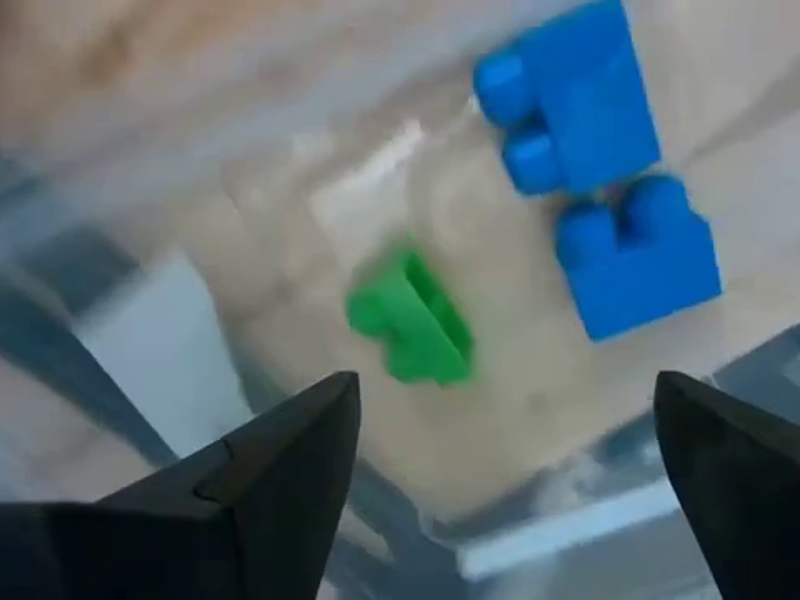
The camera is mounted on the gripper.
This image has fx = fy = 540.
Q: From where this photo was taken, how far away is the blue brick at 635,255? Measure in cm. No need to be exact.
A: Somewhere near 24 centimetres.
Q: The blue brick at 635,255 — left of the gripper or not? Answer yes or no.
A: No
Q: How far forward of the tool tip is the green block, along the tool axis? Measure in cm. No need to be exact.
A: Estimated 12 centimetres.
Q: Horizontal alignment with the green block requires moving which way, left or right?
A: Left.
